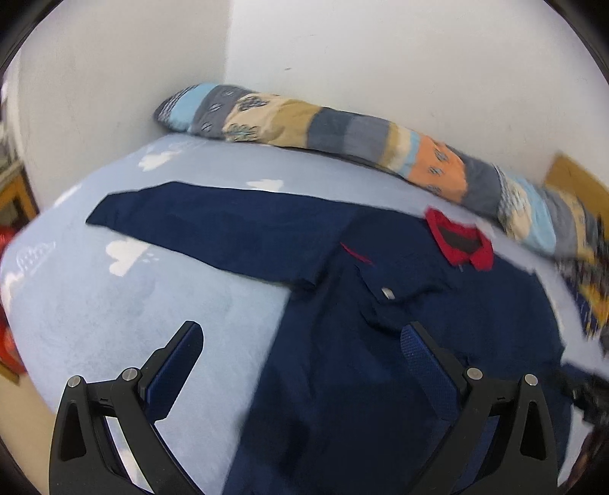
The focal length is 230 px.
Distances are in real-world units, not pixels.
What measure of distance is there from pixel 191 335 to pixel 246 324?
156mm

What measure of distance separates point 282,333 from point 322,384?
0.223 feet

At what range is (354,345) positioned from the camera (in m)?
0.23

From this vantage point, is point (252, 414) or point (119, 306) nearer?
point (252, 414)

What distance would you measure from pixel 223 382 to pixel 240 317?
78mm

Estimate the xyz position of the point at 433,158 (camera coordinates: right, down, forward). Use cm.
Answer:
(38.1, -28.8, 57.0)

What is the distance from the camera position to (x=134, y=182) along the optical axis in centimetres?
44.6

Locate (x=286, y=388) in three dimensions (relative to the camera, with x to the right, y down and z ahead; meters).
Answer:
(-0.015, 0.119, 0.189)

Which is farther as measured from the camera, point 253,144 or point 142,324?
point 253,144

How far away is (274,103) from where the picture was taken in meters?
0.64

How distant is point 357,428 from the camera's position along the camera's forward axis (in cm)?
16.4

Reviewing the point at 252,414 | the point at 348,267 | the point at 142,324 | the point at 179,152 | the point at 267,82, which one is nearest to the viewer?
the point at 252,414

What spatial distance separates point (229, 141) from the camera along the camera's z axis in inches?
27.02

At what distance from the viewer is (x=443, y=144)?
638 mm

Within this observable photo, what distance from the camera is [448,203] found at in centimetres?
59.1

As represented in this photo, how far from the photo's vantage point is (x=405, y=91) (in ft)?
2.76

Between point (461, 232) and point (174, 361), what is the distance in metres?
0.57

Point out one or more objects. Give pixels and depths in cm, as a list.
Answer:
- spread sleeve (213, 224): 35.2 cm
